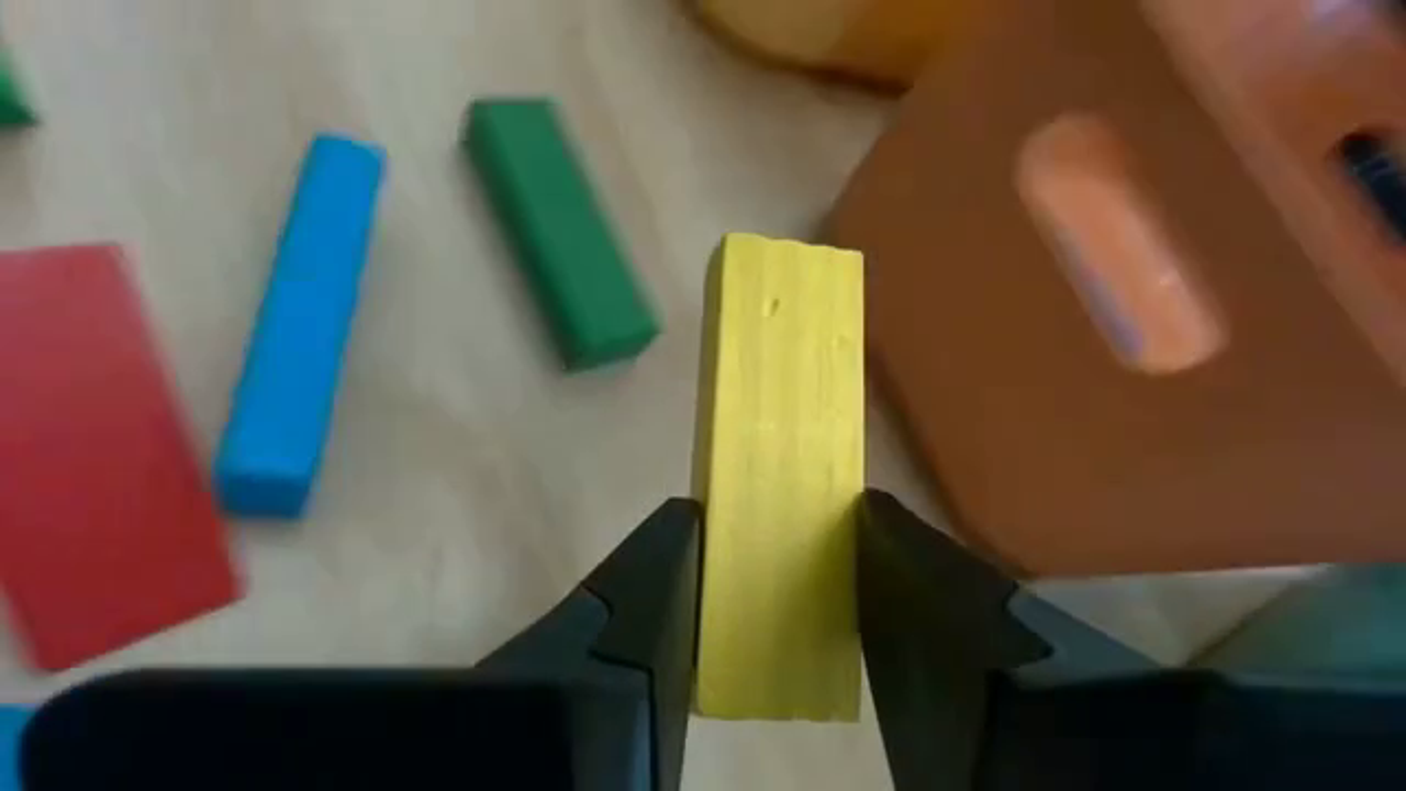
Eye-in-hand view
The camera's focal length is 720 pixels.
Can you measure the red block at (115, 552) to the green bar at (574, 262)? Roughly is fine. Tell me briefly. Somewhere around 11cm.
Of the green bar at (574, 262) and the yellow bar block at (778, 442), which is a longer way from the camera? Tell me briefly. Looks like the green bar.
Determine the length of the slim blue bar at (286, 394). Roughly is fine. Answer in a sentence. It's about 8cm long.
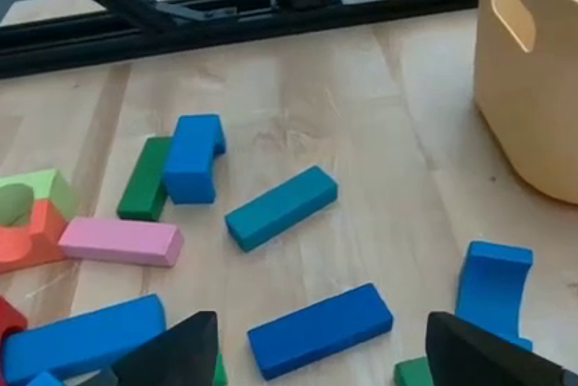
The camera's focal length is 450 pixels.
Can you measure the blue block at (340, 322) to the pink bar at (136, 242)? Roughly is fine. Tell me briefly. Somewhere around 13cm.
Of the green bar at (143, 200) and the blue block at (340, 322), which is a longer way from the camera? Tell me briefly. Looks like the green bar.
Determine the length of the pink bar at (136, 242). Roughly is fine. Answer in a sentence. It's about 8cm long.
